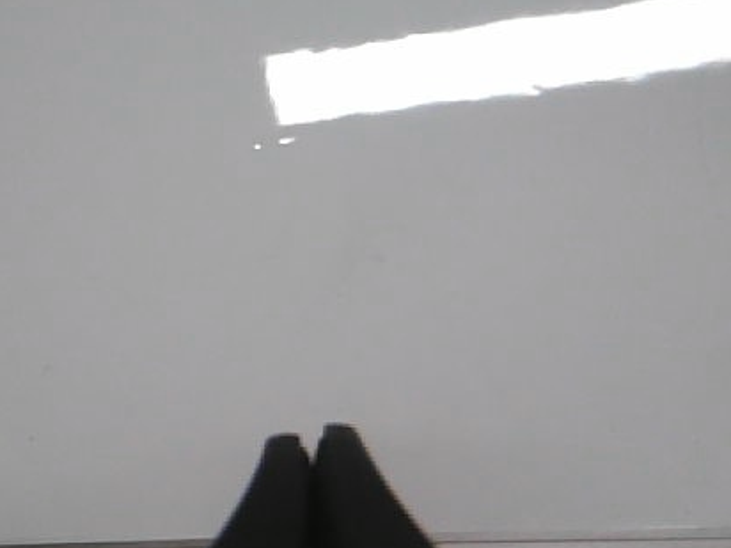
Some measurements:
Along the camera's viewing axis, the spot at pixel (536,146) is 28.5cm out.
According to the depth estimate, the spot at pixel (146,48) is 30.6cm from the camera.
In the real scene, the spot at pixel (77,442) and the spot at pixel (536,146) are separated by 17.9cm, point to point.
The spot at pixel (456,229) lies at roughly 28.2cm from the camera.
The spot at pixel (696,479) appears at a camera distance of 26.0cm.
